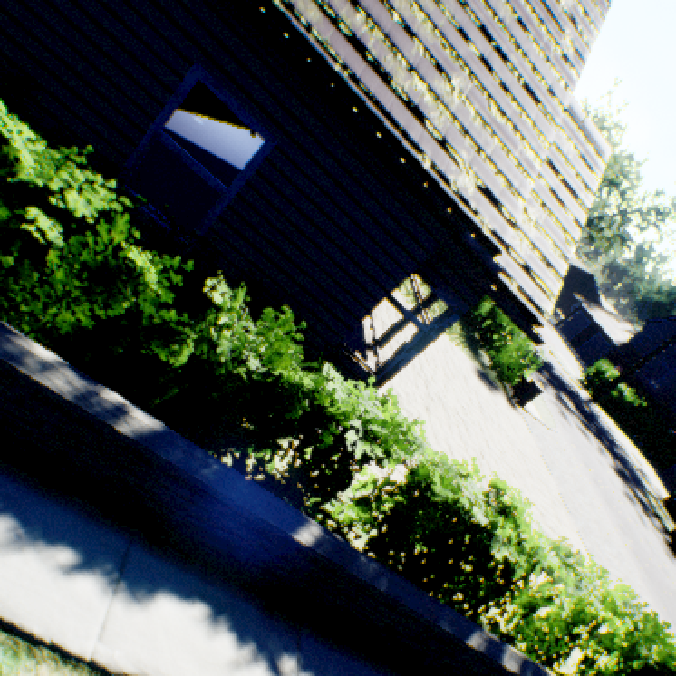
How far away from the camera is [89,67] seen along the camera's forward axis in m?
6.12

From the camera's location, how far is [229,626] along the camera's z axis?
456 centimetres

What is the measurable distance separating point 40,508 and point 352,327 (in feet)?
13.9

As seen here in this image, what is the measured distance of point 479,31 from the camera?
7.27 m

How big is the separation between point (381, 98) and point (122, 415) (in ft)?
13.1

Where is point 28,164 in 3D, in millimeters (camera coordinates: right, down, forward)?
(-2260, -1228, 4521)

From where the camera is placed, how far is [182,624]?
4263 mm

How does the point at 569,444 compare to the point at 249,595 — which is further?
the point at 569,444

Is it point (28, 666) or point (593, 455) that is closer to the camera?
point (28, 666)

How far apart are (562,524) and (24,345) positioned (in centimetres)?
1353

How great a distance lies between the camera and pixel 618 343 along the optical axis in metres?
54.7

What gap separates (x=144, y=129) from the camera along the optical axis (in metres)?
6.37

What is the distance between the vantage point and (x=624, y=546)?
17.3m

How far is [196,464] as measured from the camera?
15.1 ft

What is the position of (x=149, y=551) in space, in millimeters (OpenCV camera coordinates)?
(-1535, 1758, 4555)

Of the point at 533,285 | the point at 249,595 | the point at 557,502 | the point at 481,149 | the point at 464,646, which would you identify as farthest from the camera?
the point at 557,502

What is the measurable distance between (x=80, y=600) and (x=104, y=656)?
0.42m

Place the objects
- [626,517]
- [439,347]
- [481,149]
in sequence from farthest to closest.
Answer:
1. [626,517]
2. [439,347]
3. [481,149]

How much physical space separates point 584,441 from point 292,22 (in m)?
24.2

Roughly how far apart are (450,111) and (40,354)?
16.0 feet

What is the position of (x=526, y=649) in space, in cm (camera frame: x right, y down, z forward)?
(232, 383, 659)

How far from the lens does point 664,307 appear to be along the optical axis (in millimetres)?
79992

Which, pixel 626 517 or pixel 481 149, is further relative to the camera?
pixel 626 517
